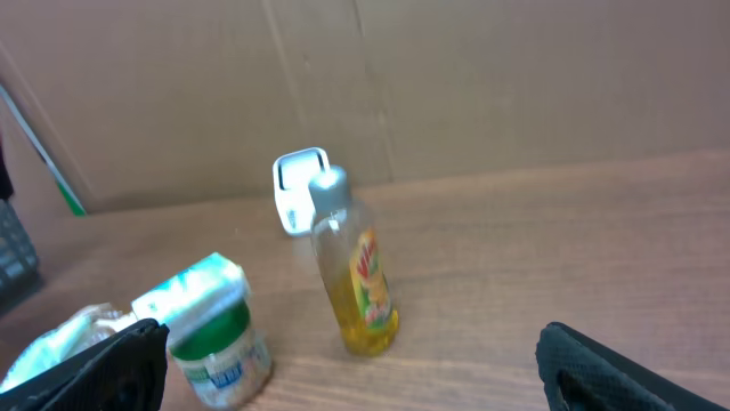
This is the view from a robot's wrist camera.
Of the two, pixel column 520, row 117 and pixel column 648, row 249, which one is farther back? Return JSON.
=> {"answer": "pixel column 520, row 117"}
